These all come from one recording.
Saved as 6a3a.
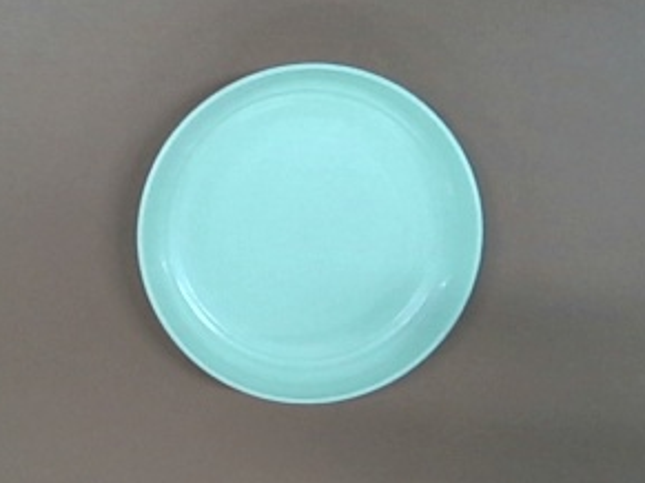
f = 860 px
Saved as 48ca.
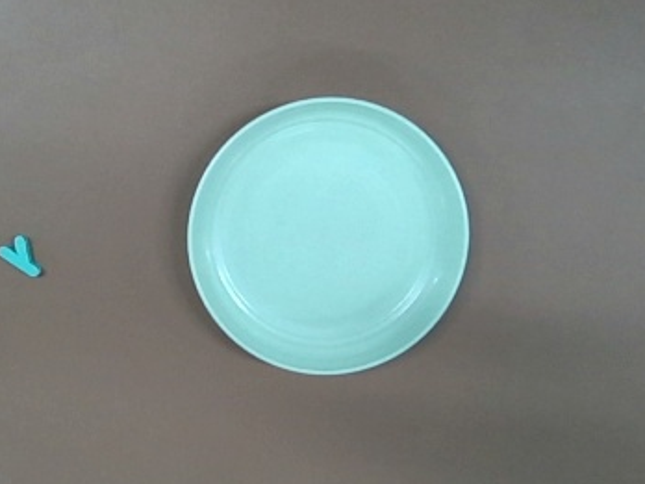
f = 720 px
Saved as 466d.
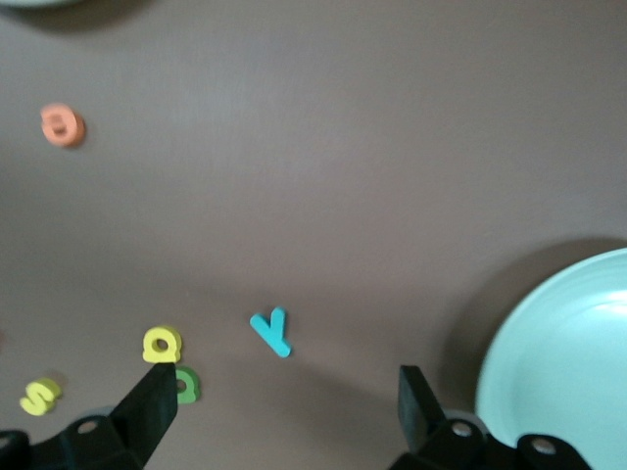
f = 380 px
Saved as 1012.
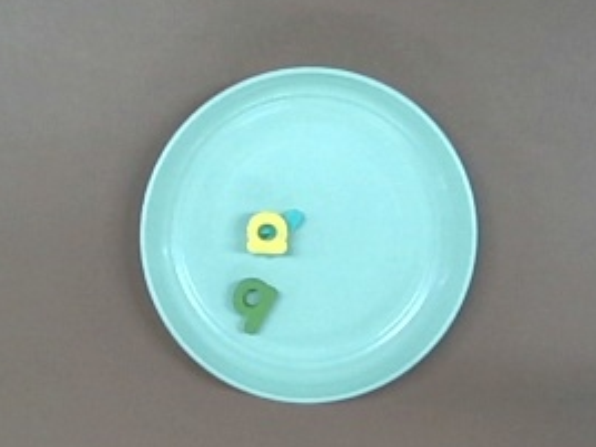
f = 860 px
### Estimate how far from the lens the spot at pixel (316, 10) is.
526 millimeters, roughly.

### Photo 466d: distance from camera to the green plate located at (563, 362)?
It's 241 millimeters away.

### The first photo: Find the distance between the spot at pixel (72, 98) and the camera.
The spot at pixel (72, 98) sits about 498 millimeters away.

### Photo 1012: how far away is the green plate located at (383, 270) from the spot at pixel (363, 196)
Around 47 millimeters, point to point.

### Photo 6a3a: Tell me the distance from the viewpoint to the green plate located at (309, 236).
Its depth is about 519 millimeters.

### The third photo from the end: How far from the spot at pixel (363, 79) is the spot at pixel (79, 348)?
Estimated: 295 millimeters.

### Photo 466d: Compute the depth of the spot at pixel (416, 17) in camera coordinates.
Depth: 243 millimeters.

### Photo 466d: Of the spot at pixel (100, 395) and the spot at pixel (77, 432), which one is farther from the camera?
Looks like the spot at pixel (100, 395).

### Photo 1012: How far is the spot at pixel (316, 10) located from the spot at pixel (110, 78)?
roughly 131 millimeters

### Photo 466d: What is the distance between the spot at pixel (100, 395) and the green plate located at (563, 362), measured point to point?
About 321 millimeters apart.

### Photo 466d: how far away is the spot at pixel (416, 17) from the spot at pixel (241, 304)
roughly 223 millimeters

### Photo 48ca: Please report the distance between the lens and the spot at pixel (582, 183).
It's roughly 551 millimeters from the lens.

